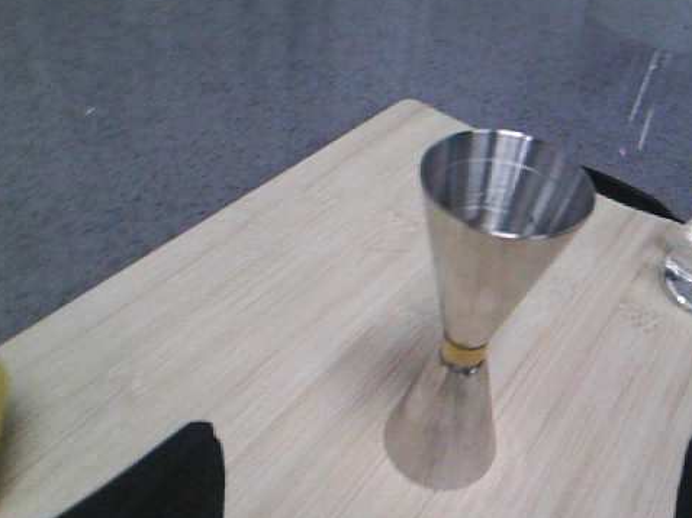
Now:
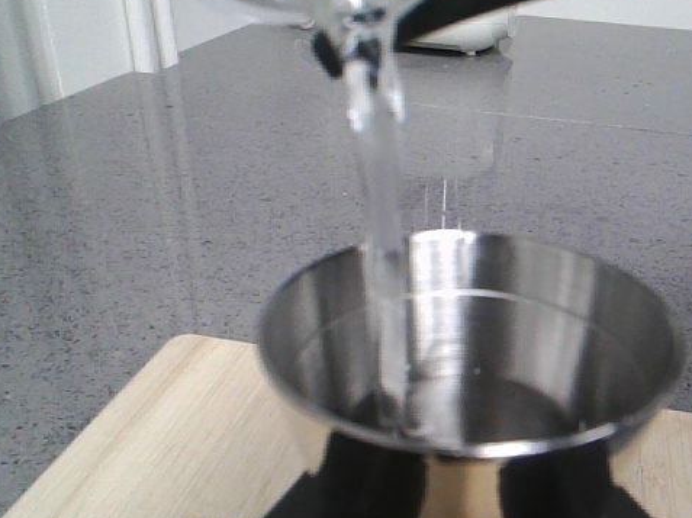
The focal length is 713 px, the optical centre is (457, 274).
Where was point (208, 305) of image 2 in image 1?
[430, 87]
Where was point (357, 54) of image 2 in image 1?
moved
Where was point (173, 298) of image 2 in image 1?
[406, 75]
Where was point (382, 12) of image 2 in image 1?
moved
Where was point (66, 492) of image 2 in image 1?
[324, 169]
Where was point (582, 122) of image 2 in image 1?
out of view
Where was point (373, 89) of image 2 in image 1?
moved
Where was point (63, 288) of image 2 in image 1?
[332, 45]
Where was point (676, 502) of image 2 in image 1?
out of view
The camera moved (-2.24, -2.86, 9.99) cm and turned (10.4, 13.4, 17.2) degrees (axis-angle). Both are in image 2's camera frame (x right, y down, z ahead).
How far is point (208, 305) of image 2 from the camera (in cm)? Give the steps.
Match in image 1: (430, 87)
Lens distortion: small
Without the rotation = (430, 87) rotated by (-10.4, -13.4, -17.2) degrees = (227, 256)
Shift in y = 256 - 305 = -49 px
Pixels from centre = 256 - 274 = -18 px
Depth = (focal length · move down - pixels from centre · move ahead) / shift = (713 · (-2.86) - (-18) · 9.99) / (-49) = (-2039.18 - (-179.82)) / (-49) = -1859.36 / (-49) = 37.9 cm
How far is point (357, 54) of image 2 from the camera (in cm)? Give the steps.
Match in image 1: it moved, so can't triangulate
Estimated depth ≈ 7.7 cm
